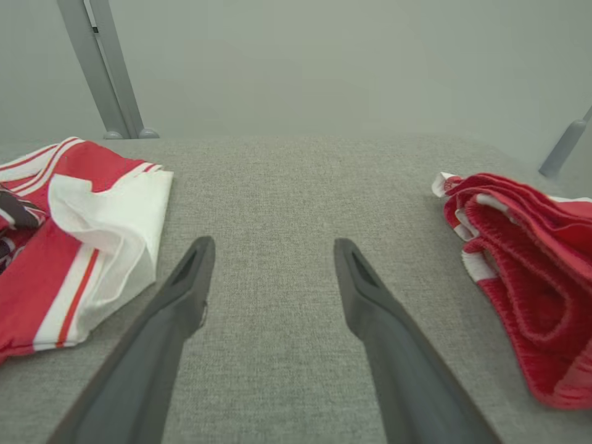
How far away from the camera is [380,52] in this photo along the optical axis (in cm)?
54.9

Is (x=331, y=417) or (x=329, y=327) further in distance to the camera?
(x=329, y=327)

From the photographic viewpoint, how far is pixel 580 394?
0.13 m

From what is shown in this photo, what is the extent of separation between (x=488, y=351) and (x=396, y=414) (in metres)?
0.13

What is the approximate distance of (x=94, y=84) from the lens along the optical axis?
0.51 m

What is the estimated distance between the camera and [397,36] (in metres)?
0.54

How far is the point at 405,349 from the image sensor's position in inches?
2.78

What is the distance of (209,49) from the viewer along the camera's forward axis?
1.654 ft

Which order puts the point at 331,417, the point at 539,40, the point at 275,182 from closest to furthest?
the point at 331,417 → the point at 275,182 → the point at 539,40

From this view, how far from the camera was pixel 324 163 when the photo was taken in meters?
0.28

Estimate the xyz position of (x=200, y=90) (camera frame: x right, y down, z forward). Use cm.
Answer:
(-17.7, -24.3, 54.6)

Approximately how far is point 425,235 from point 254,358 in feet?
0.47

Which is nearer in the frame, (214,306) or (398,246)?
(214,306)

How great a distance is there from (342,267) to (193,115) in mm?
568

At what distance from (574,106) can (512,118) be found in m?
0.13

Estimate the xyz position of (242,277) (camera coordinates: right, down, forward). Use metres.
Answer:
(-0.032, 0.033, 0.177)

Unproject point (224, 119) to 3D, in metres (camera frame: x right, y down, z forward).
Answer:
(-0.140, -0.203, 0.588)

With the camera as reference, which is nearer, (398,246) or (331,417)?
(331,417)

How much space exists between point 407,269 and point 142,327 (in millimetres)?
165

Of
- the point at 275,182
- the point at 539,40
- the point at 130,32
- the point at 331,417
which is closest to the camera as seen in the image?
the point at 331,417

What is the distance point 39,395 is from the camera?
0.398 ft

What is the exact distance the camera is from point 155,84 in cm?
52.8

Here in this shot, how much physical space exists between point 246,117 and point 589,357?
577 millimetres
